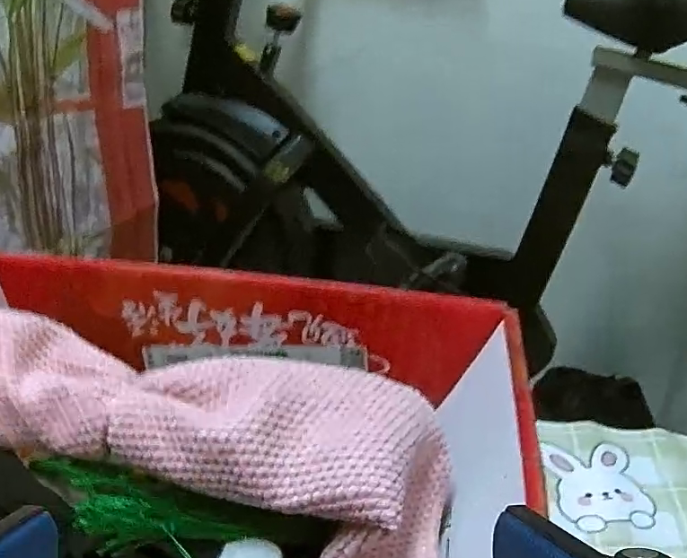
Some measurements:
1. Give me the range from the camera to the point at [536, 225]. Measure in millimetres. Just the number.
908
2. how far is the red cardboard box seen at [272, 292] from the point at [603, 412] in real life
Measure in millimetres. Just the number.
998
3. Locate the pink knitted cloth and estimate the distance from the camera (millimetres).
[218, 418], 233 mm
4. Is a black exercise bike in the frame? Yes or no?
yes
